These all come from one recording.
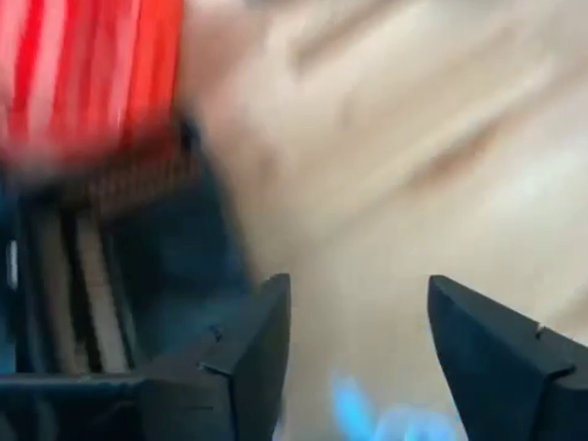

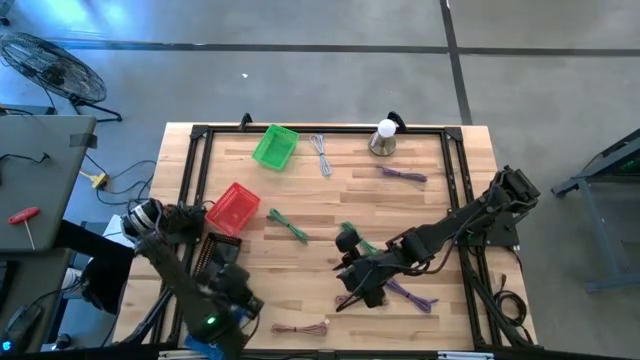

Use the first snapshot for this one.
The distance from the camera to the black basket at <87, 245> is 24.7 cm.
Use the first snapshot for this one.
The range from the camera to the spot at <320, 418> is 21.1 cm.
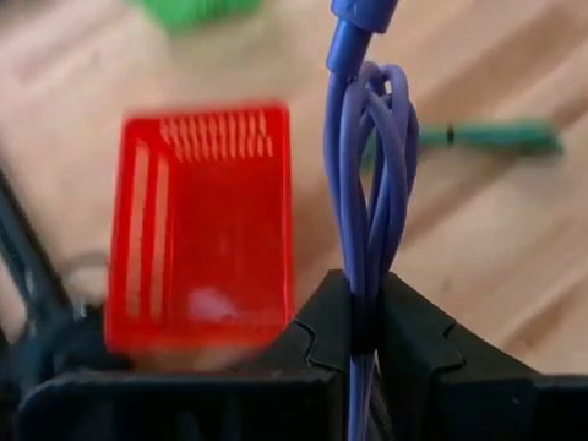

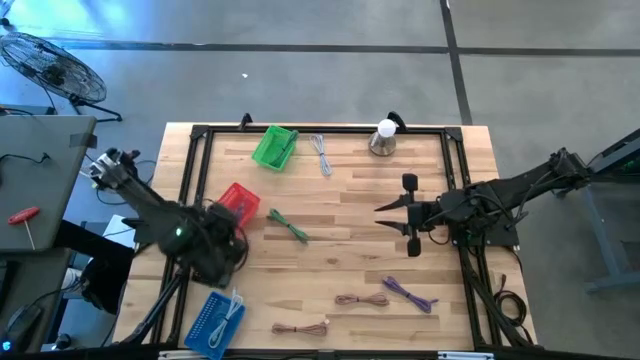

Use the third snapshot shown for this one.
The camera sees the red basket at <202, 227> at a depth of 31.3 cm.
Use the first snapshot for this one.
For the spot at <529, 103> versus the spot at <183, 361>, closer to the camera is the spot at <183, 361>.
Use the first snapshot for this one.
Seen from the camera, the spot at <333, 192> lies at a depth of 23.0 cm.
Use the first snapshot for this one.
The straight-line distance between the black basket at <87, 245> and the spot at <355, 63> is 19.7 cm.
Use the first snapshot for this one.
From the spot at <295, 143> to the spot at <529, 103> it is 13.4 cm.
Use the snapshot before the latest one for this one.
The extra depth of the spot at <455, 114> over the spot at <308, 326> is 24.2 cm.
